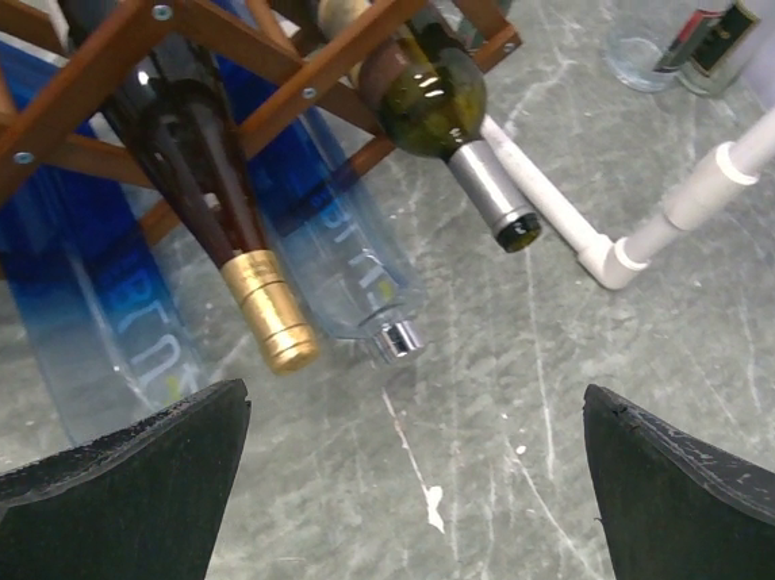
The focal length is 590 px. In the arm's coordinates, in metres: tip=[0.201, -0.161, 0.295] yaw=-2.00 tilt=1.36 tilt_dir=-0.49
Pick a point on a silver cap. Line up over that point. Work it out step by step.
Silver cap: pixel (398, 341)
Spot straight below the gripper: (314, 534)
Gap right in the picture: about 0.035 m
Gap up in the picture: about 0.109 m
Picture right, in the arm's axes = (cos(yaw), sin(yaw)) = (cos(-2.00), sin(-2.00)) = (-0.416, -0.909)
Picture up, in the arm's axes = (-sin(yaw), cos(yaw)) = (0.909, -0.416)
Move = gap right * picture right + gap up * picture up = 0.035 * (-0.416, -0.909) + 0.109 * (0.909, -0.416) = (0.085, -0.077) m
New position = tip + move = (0.201, -0.161) + (0.085, -0.077) = (0.286, -0.238) m
Distance to move = sqrt(0.085^2 + (-0.077)^2) = 0.115 m
Already lined up (within 0.02 m)? 0.115 >= 0.02, so no
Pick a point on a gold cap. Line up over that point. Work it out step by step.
Gold cap: pixel (286, 337)
Spot straight below the gripper: (314, 534)
Gap right in the picture: about -0.035 m
Gap up in the picture: about 0.076 m
Picture right, in the arm's axes = (cos(yaw), sin(yaw)) = (cos(-2.00), sin(-2.00)) = (-0.416, -0.909)
Picture up, in the arm's axes = (-sin(yaw), cos(yaw)) = (0.909, -0.416)
Move = gap right * picture right + gap up * picture up = -0.035 * (-0.416, -0.909) + 0.076 * (0.909, -0.416) = (0.084, 0.000) m
New position = tip + move = (0.201, -0.161) + (0.084, 0.000) = (0.285, -0.161) m
Distance to move = sqrt(0.084^2 + 0.000^2) = 0.084 m
Already lined up (within 0.02 m)? 0.084 >= 0.02, so no
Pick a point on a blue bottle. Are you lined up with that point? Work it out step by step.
Blue bottle: pixel (118, 358)
Spot straight below the gripper: (314, 534)
Gap right in the picture: about -0.119 m
Gap up in the picture: about 0.070 m
Picture right, in the arm's axes = (cos(yaw), sin(yaw)) = (cos(-2.00), sin(-2.00)) = (-0.416, -0.909)
Picture up, in the arm's axes = (-sin(yaw), cos(yaw)) = (0.909, -0.416)
Move = gap right * picture right + gap up * picture up = -0.119 * (-0.416, -0.909) + 0.070 * (0.909, -0.416) = (0.113, 0.079) m
New position = tip + move = (0.201, -0.161) + (0.113, 0.079) = (0.314, -0.082) m
Distance to move = sqrt(0.113^2 + 0.079^2) = 0.138 m
Lined up (within 0.02 m)? 0.138 >= 0.02, so no
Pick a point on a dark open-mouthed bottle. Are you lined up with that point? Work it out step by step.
Dark open-mouthed bottle: pixel (167, 108)
Spot straight below the gripper: (314, 534)
Gap right in the picture: about -0.114 m
Gap up in the picture: about 0.193 m
Picture right, in the arm's axes = (cos(yaw), sin(yaw)) = (cos(-2.00), sin(-2.00)) = (-0.416, -0.909)
Picture up, in the arm's axes = (-sin(yaw), cos(yaw)) = (0.909, -0.416)
Move = gap right * picture right + gap up * picture up = -0.114 * (-0.416, -0.909) + 0.193 * (0.909, -0.416) = (0.223, 0.023) m
New position = tip + move = (0.201, -0.161) + (0.223, 0.023) = (0.424, -0.138) m
Distance to move = sqrt(0.223^2 + 0.023^2) = 0.224 m
Lined up (within 0.02 m)? 0.224 >= 0.02, so no
